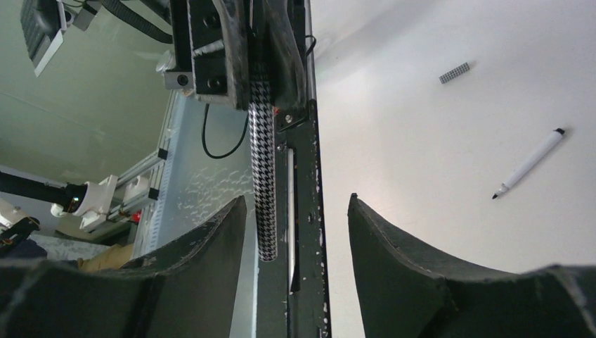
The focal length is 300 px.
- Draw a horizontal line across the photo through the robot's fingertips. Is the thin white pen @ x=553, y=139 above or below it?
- above
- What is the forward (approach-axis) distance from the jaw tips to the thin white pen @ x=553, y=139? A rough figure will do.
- 12 cm
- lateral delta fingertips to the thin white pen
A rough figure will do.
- right: 24 cm
